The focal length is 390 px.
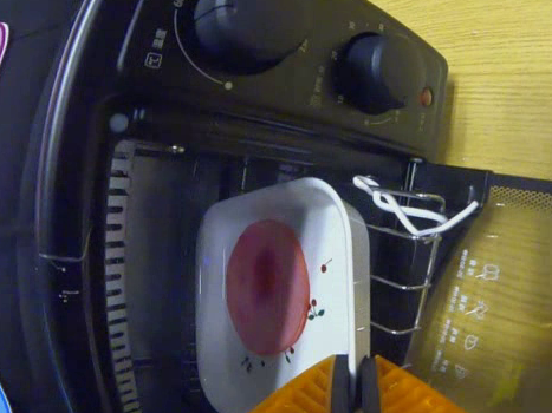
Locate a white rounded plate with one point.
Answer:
[240,355]

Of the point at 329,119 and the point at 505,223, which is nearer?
the point at 329,119

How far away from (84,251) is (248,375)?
148 mm

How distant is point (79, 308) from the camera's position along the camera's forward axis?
9.8 centimetres

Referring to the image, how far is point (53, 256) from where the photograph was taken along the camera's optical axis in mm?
92

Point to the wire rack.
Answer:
(413, 251)

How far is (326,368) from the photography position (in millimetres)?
130

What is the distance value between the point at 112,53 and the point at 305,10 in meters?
0.060

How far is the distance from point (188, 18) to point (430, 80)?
0.415ft

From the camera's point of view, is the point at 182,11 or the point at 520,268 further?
the point at 520,268

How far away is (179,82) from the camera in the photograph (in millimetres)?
100

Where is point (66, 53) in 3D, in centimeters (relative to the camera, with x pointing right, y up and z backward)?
(-5.8, 4.4, -8.4)

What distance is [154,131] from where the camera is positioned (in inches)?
4.12

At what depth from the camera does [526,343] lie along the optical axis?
0.500 feet

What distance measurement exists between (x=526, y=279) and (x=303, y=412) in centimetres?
13.1

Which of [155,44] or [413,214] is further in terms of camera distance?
[413,214]

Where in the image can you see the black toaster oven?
(257, 59)

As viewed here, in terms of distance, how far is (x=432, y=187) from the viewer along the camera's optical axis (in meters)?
0.169

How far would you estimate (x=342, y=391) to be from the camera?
0.112 metres

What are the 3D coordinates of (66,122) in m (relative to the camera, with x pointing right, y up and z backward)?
(-0.055, 0.024, -0.087)
